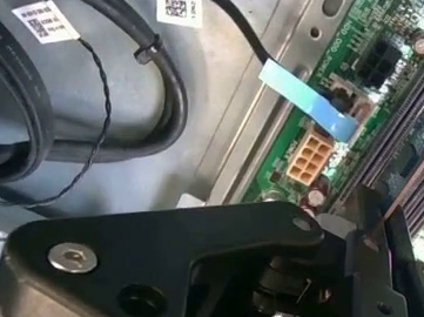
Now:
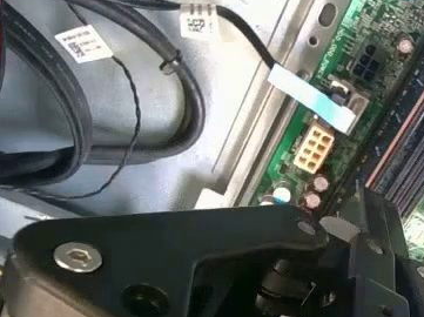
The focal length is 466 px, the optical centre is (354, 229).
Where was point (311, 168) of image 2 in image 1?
[306, 180]
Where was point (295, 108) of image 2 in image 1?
[290, 111]
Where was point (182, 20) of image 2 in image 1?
[160, 1]
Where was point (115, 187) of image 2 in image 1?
[83, 188]
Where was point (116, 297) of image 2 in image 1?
on the gripper
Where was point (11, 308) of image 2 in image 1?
on the gripper
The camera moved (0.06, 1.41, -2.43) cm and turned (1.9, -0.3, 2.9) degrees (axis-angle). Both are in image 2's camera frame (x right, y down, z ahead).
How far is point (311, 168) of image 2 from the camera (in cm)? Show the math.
In image 1: (306, 180)
Lens distortion: small
Without the rotation = (306, 180) rotated by (-1.9, 0.3, -2.9) degrees = (307, 198)
Shift in y = 198 - 168 = 30 px
Pixels from centre = 198 - 229 = -31 px
Depth = (focal length * move down - pixels from centre * move ahead) / shift = (466 * 1.41 - (-31) * (-2.43)) / 30 = (657.06 - 75.33) / 30 = 581.73 / 30 = 19.4 cm
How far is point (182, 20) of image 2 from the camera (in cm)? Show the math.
In image 1: (160, 1)
Lens distortion: small
Without the rotation = (160, 1) rotated by (-1.9, 0.3, -2.9) degrees = (155, 30)
Shift in x = 155 - 182 = -27 px
Pixels from centre = 155 - 354 = -199 px
Depth = (focal length * move right - pixels from centre * move ahead) / shift = (466 * 0.06 - (-199) * (-2.43)) / (-27) = (27.96 - 483.57) / (-27) = -455.61 / (-27) = 16.9 cm
